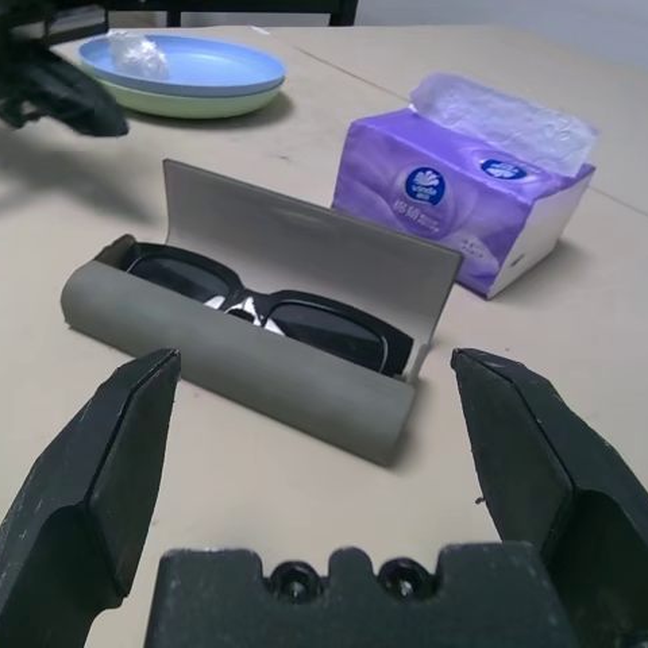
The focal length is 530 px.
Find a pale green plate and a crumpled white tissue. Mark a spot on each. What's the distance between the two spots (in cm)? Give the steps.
Pale green plate: at (189, 105), depth ≈ 43.5 cm
Crumpled white tissue: at (135, 51), depth ≈ 44.1 cm
Offset across the image ≈ 6.7 cm
Depth offset = 44.1 - 43.5 = 0.6 cm
Straight-line distance = √(offset across the image² + depth offset²) = √(6.7² + 0.6²) = 6.7 cm
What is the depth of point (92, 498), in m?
0.08
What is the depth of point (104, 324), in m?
0.23
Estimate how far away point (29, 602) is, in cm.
6.8
